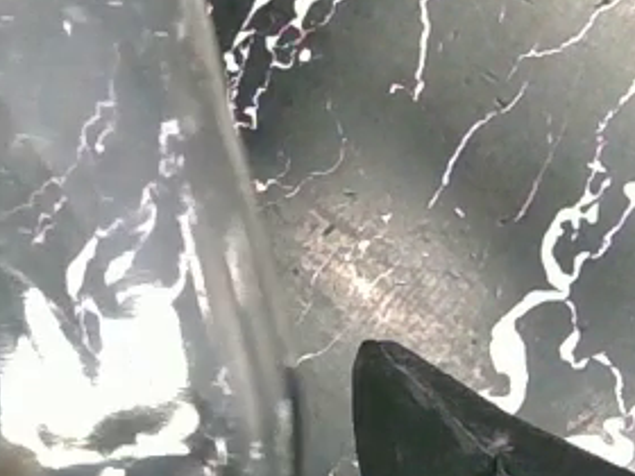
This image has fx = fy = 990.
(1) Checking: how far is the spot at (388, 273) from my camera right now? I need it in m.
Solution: 0.373m
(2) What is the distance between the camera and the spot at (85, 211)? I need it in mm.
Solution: 132mm
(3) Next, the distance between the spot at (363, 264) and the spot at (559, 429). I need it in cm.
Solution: 9.0cm
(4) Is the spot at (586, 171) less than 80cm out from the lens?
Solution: yes
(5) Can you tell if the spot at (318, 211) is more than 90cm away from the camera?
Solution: no
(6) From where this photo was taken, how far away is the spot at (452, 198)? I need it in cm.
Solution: 36.5cm
